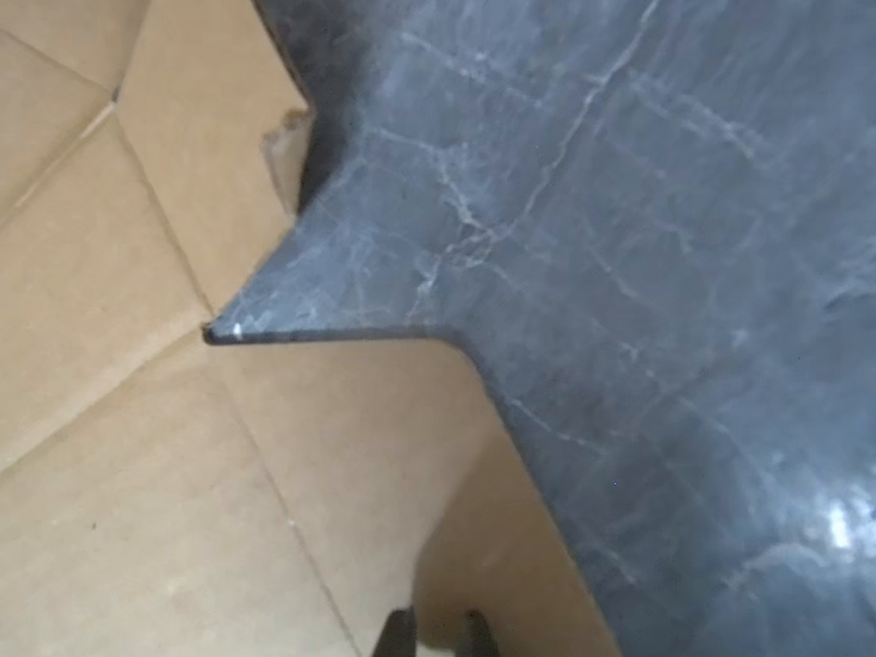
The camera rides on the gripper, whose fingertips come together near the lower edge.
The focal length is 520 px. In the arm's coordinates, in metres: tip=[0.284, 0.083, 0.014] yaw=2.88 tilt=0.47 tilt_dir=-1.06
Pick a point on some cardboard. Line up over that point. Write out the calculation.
Cardboard: pixel (78, 544)
Spot straight below the gripper: (435, 626)
Offset right in the picture ≈ -0.092 m
Offset up in the picture ≈ -0.002 m
Picture right, in the arm's axes = (cos(yaw), sin(yaw)) = (cos(2.88), sin(2.88)) = (-0.966, 0.259)
Picture up, in the arm's axes = (-sin(yaw), cos(yaw)) = (-0.259, -0.966)
Move = offset right × picture right + offset up × picture up = -0.092 × (-0.966, 0.259) + (-0.002) × (-0.259, -0.966) = (0.089, -0.022) m
New position = tip + move = (0.284, 0.083) + (0.089, -0.022) = (0.373, 0.061) m
Distance to move = √(0.089² + (-0.022)²) = 0.092 m
Lined up before the move (within 0.02 m)? 0.092 ≥ 0.02, so no
